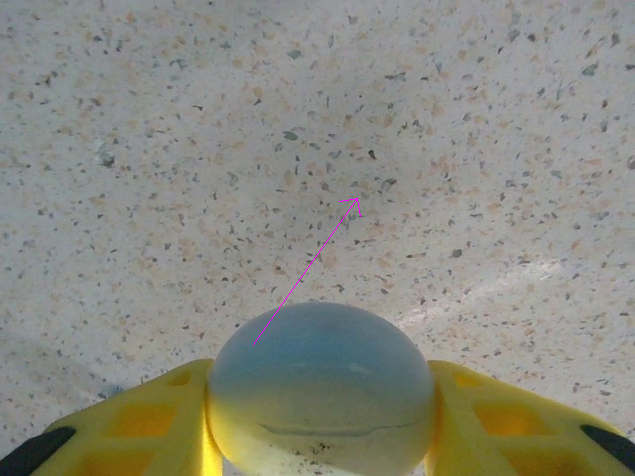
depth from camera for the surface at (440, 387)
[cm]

7.8cm

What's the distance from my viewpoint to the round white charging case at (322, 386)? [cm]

6.8cm

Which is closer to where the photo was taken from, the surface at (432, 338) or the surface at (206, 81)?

The surface at (206, 81)

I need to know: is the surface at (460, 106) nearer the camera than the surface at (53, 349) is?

Yes

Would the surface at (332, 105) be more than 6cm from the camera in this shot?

Yes

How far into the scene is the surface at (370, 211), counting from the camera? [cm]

14.3cm

